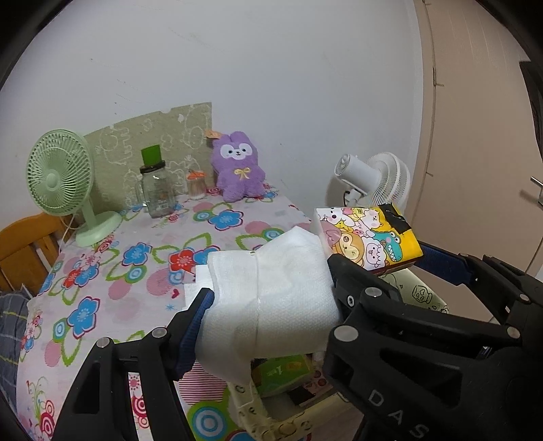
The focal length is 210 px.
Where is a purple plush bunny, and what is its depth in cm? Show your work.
Pixel: (238, 172)
Edge pixels: (216, 172), (257, 161)
Size in the image = sqrt((257 - 216)^2 + (172 - 161)^2) = 42 px
True size: about 11.6 cm
Distance = focal length * true size / size in the image = 210 * 11.6 / 42 = 58.0 cm
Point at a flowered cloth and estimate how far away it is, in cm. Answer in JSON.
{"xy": [112, 271], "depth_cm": 32.1}
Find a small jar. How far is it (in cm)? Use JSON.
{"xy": [196, 185], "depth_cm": 55.0}
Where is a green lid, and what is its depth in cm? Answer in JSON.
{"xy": [151, 155], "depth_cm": 42.0}
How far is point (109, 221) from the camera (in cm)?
45.2
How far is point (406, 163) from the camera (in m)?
0.94
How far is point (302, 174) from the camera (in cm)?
76.1
